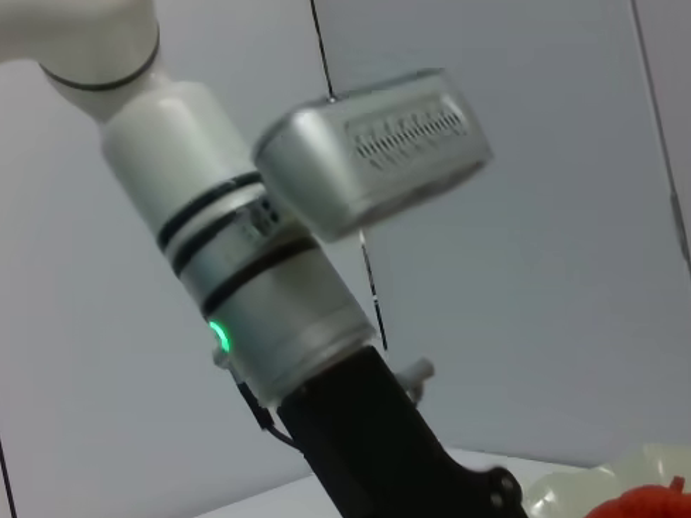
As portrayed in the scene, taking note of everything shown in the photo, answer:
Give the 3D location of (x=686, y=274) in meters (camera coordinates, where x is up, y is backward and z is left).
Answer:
(-0.011, -0.603, -0.237)

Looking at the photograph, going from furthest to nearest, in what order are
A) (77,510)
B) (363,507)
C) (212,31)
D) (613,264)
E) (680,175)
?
(212,31) > (77,510) > (613,264) > (680,175) > (363,507)

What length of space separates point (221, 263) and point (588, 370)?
43.4 cm

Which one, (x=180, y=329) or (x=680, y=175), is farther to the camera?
(x=180, y=329)

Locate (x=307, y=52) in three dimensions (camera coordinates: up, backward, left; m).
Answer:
(0.223, -0.923, 0.041)

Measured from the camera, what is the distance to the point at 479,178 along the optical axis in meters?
0.760

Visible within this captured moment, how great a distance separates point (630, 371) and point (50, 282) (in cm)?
51.6

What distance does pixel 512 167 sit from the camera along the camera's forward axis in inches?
28.48

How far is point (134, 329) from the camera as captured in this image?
82.9 centimetres

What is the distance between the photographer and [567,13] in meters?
0.645

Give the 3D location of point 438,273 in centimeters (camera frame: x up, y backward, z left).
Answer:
(-1.4, -83.5, -9.1)

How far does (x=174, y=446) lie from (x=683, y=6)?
0.587 meters

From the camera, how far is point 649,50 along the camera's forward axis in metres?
0.593

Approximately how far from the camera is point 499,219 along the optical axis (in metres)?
0.749

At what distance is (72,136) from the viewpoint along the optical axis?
0.815m

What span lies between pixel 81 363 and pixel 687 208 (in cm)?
54.4

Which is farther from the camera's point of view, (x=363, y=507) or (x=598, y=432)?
(x=598, y=432)

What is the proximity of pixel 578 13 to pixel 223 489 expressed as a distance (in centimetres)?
54.9

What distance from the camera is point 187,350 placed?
84.8 centimetres

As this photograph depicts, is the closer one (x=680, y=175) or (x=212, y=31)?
(x=680, y=175)

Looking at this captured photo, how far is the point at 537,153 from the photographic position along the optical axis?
69.7 cm

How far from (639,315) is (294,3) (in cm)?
50.2

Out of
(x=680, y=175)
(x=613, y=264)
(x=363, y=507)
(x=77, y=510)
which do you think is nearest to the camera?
(x=363, y=507)
